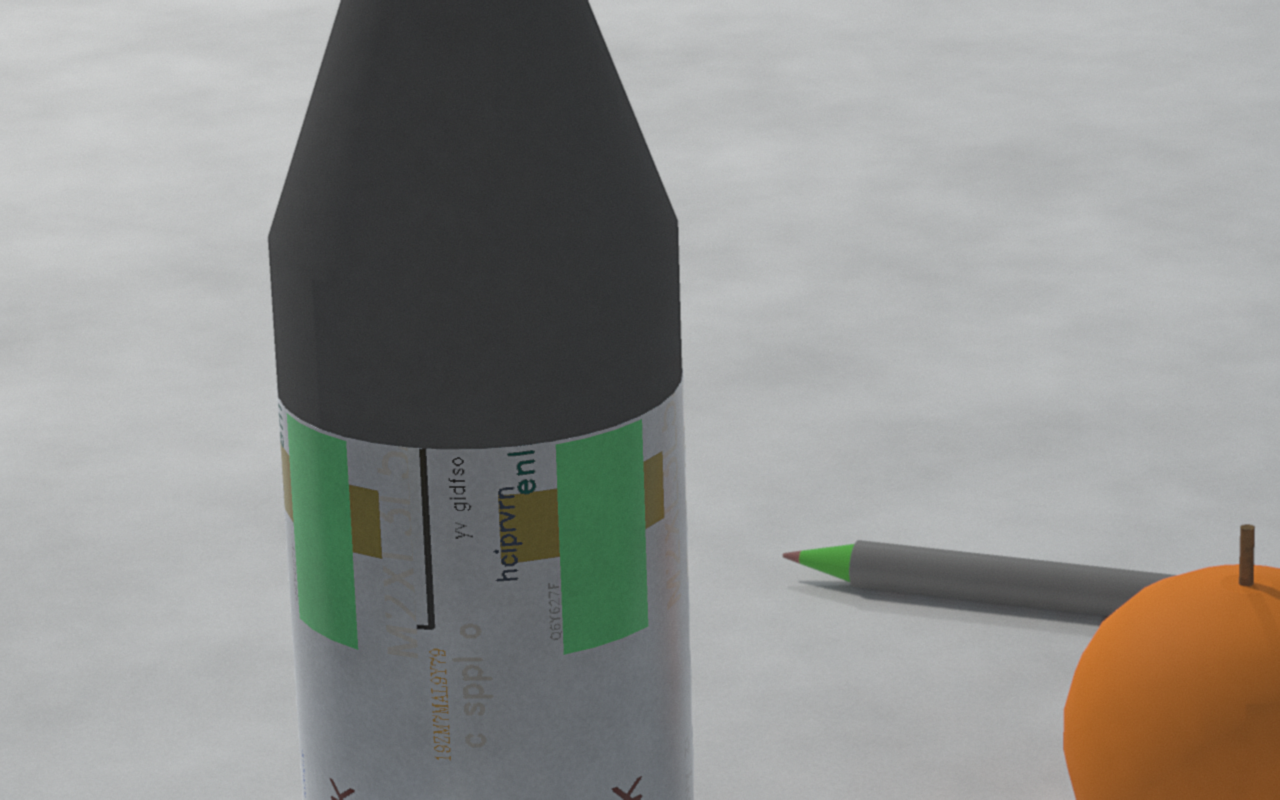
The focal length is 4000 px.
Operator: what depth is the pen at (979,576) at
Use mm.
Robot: 793 millimeters.
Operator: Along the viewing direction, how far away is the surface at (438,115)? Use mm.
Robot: 555 millimeters.
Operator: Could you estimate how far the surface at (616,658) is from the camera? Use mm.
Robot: 582 millimeters.
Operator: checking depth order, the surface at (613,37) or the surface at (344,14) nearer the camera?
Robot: The surface at (344,14).
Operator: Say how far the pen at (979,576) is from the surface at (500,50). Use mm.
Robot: 266 millimeters.
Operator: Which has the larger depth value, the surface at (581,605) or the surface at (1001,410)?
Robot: The surface at (1001,410).
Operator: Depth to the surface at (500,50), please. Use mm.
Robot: 556 millimeters.
